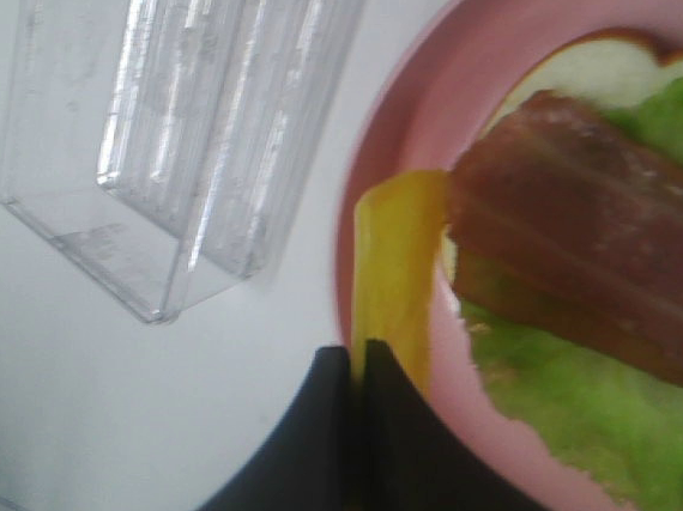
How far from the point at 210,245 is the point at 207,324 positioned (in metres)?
0.041

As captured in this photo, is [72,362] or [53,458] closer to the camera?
[72,362]

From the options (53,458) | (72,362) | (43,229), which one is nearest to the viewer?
(43,229)

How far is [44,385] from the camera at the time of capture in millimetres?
399

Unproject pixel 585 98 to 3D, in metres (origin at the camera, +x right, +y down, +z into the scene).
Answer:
(0.067, -0.043, 0.165)

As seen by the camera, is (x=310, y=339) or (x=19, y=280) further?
(x=19, y=280)

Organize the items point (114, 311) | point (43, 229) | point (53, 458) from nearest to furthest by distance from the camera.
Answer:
1. point (43, 229)
2. point (114, 311)
3. point (53, 458)

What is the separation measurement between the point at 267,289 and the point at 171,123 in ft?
0.312

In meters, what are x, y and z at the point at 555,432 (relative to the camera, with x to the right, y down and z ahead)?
(0.064, 0.053, 0.183)

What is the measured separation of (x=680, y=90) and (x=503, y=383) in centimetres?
9.6

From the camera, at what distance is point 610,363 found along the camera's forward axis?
0.554 ft

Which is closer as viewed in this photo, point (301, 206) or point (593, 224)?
point (593, 224)

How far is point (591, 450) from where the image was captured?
178 mm

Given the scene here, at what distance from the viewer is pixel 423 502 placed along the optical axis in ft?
0.223

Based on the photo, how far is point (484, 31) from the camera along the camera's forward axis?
18.4 cm

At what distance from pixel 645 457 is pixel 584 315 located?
4.2 centimetres

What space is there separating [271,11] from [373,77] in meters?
0.056

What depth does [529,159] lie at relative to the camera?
0.168 m

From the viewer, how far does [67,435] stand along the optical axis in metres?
0.391

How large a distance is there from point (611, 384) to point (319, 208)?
0.425 ft

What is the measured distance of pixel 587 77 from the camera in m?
0.166

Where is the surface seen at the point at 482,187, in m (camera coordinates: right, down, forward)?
(0.041, -0.020, 0.176)

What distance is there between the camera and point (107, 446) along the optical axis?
0.367m
